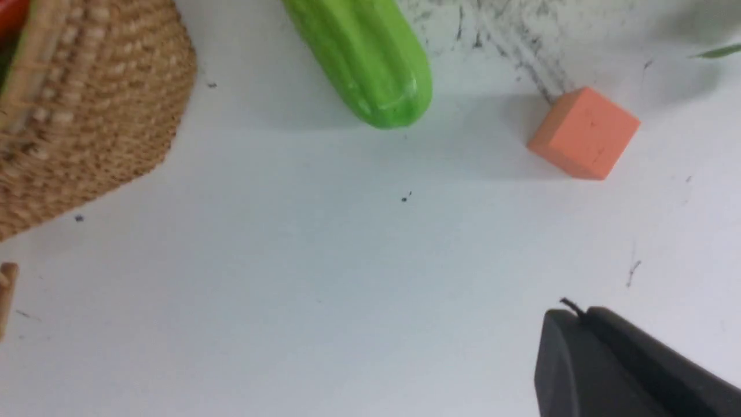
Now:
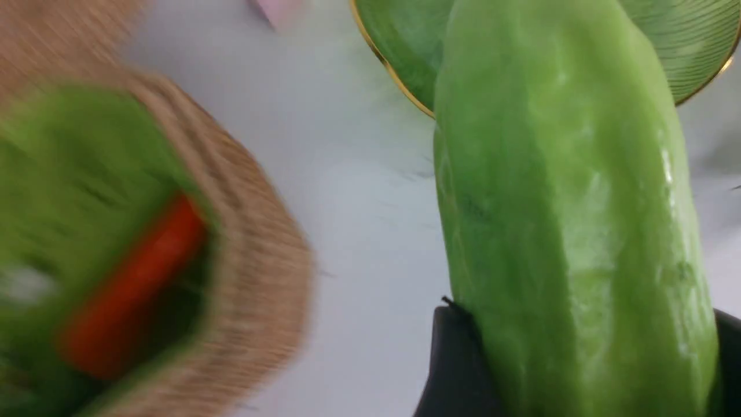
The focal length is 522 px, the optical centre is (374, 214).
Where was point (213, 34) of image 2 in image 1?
out of view
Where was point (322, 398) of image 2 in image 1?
[172, 219]
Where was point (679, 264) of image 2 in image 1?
moved
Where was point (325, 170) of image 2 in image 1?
out of view
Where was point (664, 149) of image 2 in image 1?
moved
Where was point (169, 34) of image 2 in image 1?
out of view
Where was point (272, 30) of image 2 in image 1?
out of view
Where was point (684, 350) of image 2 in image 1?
moved
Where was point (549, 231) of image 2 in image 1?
moved
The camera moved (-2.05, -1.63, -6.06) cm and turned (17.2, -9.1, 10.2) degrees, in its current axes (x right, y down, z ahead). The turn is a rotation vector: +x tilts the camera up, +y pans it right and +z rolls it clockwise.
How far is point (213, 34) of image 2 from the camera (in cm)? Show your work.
Same point in image 1: out of view, so can't triangulate
Depth: about 41.0 cm
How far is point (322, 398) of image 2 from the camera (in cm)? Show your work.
Same point in image 1: (172, 219)
Lens distortion: small
Without the rotation = (172, 219) rotated by (-17.2, 9.1, -10.2) degrees = (272, 406)
Parallax in x = 272 - 322 = -50 px
Pixels from centre = 272 - 374 = -102 px
Depth = (focal length * move right - pixels from centre * move ahead) / parallax = (522 * (-2.05) - (-102) * (-6.06)) / (-50) = (-1070.1 - 618.12) / (-50) = -1688.22 / (-50) = 33.8 cm
